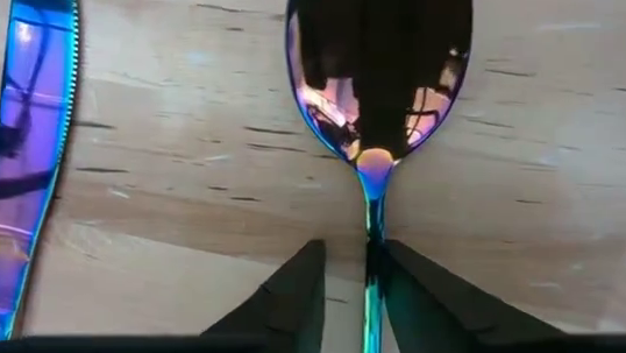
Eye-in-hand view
### In this picture, how far from the camera is point <284, 103>? Give it in centimetres. Return JSON.
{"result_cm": 9.9}

### In this picture, how far from the camera is point <333, 128>? Give it in centimetres. Return JSON.
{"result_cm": 8.8}

### In this picture, how far from the camera is the spoon at <376, 87>? Give it in centimetres. Return JSON.
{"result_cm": 8.5}

### In this picture, how far from the camera is point <505, 167>? Give it in centimetres. Return JSON.
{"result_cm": 9.8}

